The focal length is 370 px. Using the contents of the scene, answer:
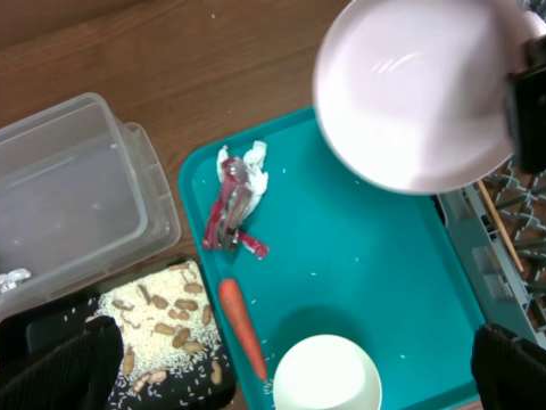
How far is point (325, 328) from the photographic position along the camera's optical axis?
45.7 centimetres

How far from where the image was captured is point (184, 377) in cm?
46.9

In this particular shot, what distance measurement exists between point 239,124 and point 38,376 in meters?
0.475

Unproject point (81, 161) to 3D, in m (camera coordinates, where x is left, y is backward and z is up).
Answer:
(0.267, -0.534, 0.061)

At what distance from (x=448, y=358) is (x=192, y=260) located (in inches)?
13.46

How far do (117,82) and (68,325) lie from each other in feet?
1.125

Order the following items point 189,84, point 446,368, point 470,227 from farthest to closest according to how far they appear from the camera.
point 189,84 > point 446,368 > point 470,227

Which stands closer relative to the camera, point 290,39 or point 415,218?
point 415,218

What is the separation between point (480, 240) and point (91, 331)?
0.393 metres

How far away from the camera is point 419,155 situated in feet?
1.073

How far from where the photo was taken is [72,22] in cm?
58.0

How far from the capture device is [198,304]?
48.0 centimetres

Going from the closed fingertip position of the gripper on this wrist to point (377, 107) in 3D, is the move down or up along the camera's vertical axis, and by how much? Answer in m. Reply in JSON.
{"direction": "up", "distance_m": 0.120}

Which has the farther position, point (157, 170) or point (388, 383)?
point (157, 170)

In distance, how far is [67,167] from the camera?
1.756ft

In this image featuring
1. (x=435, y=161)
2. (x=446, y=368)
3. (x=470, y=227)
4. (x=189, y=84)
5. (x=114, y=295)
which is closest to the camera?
(x=435, y=161)

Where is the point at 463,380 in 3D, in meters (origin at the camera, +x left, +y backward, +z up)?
(-0.230, -0.427, -0.212)

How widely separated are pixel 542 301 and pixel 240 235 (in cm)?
38.5

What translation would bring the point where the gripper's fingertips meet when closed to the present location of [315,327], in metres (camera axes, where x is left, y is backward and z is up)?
(-0.048, -0.364, -0.119)

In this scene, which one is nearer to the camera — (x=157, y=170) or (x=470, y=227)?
(x=470, y=227)

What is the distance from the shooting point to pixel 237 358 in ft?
1.488

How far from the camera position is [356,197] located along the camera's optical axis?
18.95 inches

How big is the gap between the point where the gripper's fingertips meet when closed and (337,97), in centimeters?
26.9

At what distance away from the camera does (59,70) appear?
57.1 cm

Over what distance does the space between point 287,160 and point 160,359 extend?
11.91 inches

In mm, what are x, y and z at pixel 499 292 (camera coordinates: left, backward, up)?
(-242, -376, -93)

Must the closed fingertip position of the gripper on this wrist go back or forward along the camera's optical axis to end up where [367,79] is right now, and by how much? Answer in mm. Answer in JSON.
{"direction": "forward", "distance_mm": 221}
